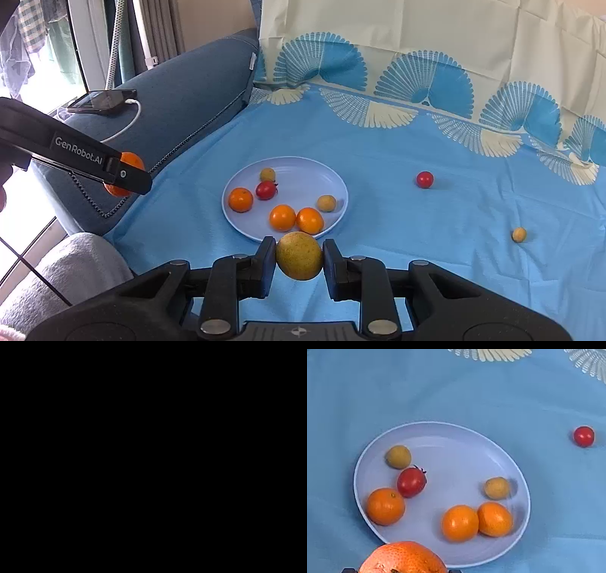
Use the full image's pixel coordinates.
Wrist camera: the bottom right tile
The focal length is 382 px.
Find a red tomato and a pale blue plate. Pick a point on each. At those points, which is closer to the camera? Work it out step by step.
Red tomato: at (583, 436), depth: about 50.2 cm
Pale blue plate: at (497, 451), depth: about 45.5 cm
Comparison: 45.5 < 50.2
Closer to the camera: pale blue plate
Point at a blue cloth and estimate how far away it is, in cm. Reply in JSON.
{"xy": [594, 533], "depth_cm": 42.3}
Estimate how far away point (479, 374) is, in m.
0.575
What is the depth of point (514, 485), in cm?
43.4
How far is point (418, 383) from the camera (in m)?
0.543
